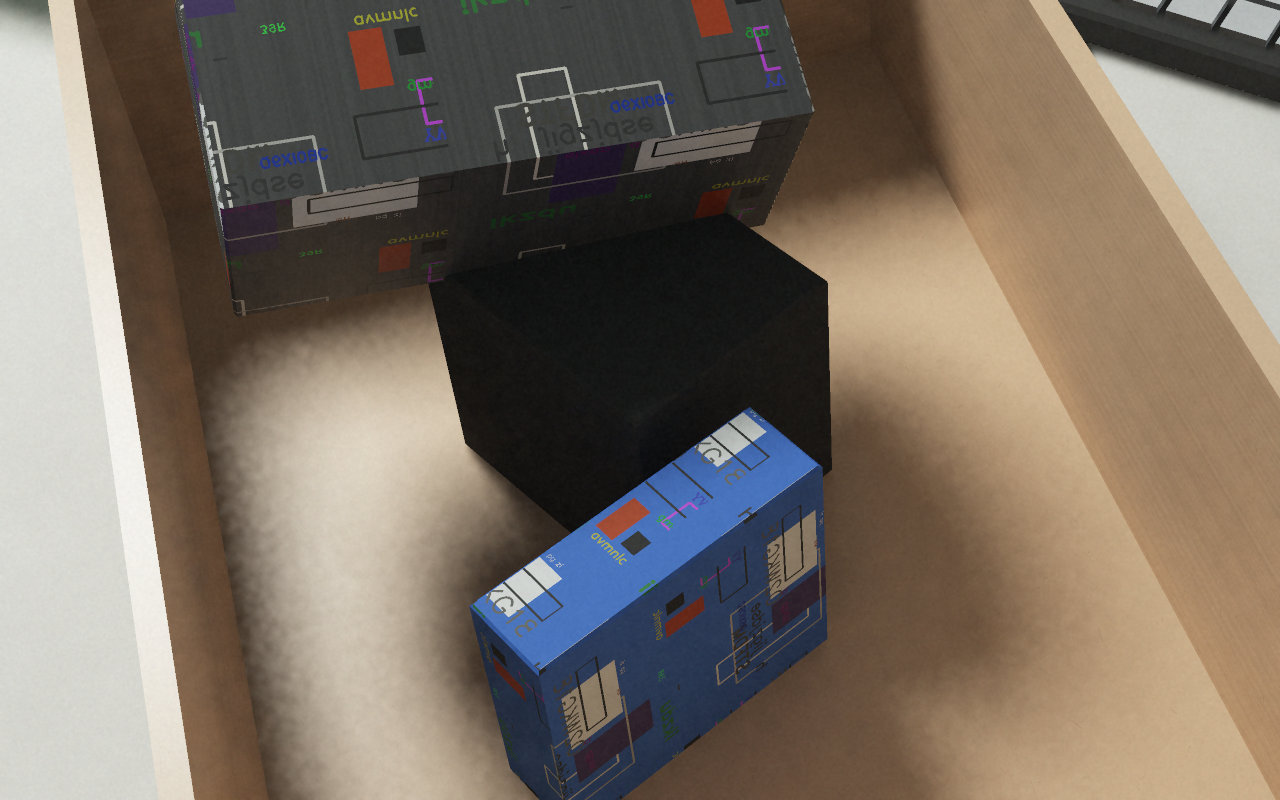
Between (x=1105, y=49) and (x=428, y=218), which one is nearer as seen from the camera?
(x=428, y=218)

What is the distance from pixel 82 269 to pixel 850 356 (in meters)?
0.254

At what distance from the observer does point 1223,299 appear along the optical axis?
1.600 feet

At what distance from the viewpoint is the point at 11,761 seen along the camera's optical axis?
1.890 feet

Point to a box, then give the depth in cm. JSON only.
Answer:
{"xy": [633, 357], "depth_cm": 54.0}

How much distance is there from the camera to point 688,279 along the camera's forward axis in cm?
55.6

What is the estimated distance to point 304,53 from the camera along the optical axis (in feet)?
1.678

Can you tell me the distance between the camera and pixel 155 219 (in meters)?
0.669

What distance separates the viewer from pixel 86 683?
591 mm

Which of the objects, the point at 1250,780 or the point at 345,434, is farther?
the point at 345,434

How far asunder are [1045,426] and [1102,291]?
0.065 meters

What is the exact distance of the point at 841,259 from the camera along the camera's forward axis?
66.7cm

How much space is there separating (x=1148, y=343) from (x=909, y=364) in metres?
0.109

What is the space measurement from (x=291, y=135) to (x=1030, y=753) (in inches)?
9.59

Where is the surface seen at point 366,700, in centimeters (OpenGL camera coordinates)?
(-7.4, -8.1, -57.6)

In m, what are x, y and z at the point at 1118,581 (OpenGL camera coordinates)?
(0.131, -0.050, -0.580)

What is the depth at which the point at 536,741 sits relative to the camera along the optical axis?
520mm

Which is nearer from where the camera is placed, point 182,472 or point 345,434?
point 182,472
